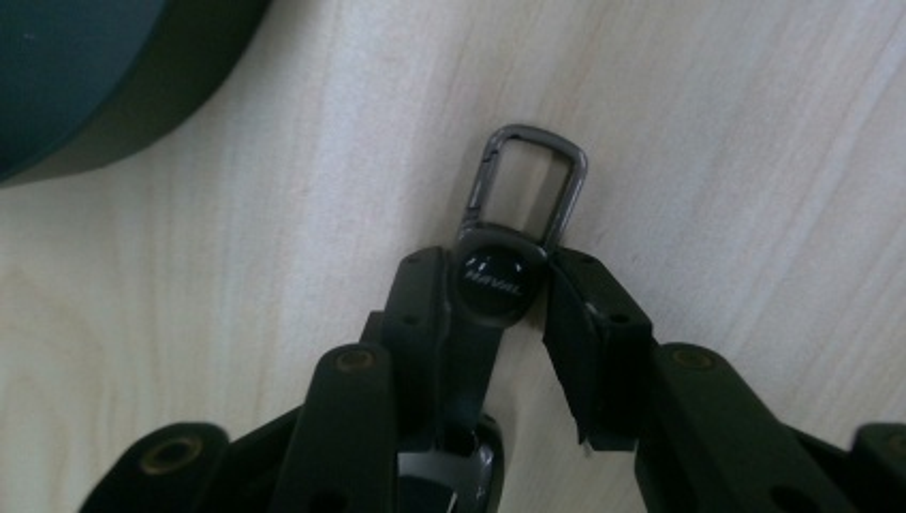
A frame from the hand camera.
Width of the black key fob located at (492,289) please. 2.1 cm
Can u tell how long the black key fob located at (492,289) is Looks like 4.2 cm.
Estimate the camera's range to the black key fob located at (492,289). Roughly 8.7 cm from the viewpoint.
Give me the depth of the grey carabiner clip located at (528,182). Maybe 10.1 cm.
